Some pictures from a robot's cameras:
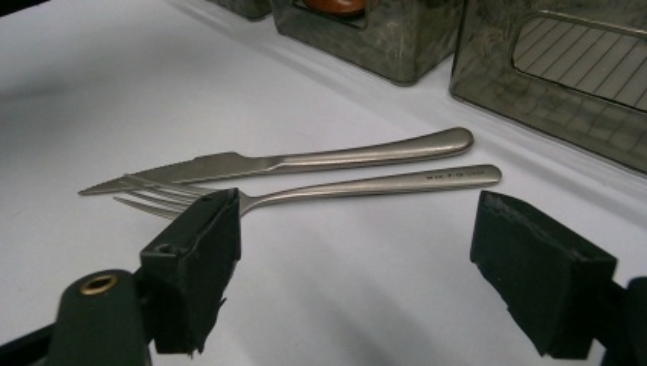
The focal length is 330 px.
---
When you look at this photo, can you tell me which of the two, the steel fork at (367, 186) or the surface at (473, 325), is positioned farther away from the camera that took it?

The steel fork at (367, 186).

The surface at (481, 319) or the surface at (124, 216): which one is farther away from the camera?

The surface at (124, 216).

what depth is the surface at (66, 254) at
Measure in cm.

About 17.3 cm.

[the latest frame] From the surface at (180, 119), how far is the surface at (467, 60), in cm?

About 19.2 cm.

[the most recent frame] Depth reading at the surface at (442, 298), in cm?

About 13.3 cm.

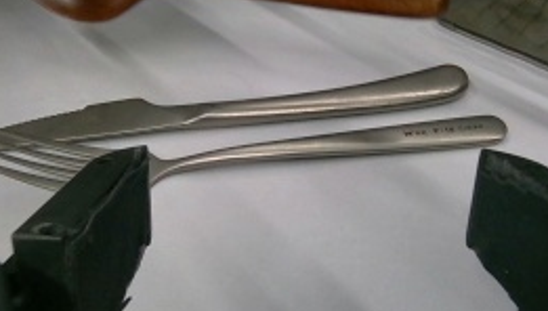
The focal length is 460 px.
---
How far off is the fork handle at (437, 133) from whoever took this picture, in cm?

About 17.2 cm.

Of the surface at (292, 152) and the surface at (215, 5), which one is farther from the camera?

The surface at (215, 5).

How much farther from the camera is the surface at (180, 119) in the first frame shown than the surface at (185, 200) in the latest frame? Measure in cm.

6.8 cm.

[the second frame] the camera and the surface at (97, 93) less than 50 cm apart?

Yes.

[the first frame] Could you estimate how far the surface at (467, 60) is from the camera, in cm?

About 18.9 cm.

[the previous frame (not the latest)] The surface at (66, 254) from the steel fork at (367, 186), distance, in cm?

About 16.2 cm.

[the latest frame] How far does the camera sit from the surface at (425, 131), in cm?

About 17.3 cm.

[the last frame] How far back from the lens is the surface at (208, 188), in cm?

About 17.0 cm.

